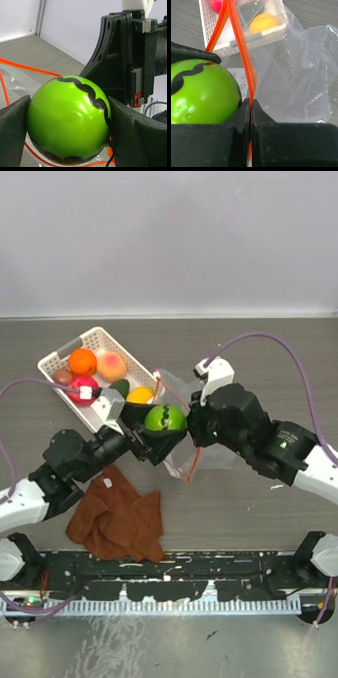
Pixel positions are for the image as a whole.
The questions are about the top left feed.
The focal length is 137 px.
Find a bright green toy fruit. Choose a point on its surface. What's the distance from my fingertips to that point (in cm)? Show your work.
Where the fingertips would meet: at (68, 99), depth ≈ 14.9 cm
Bright green toy fruit: at (68, 118), depth ≈ 9.7 cm
Ahead = object depth - fingertip depth = 9.7 - 14.9 = -5.2 cm
Right of the fingertips ≈ 0.1 cm
Down from the fingertips ≈ 0.7 cm
Distance = √(ahead² + right² + down²) = √((-5.2)² + 0.1² + 0.7²) = 5.2 cm
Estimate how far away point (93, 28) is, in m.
0.698
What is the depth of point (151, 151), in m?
0.066
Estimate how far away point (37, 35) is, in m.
0.879
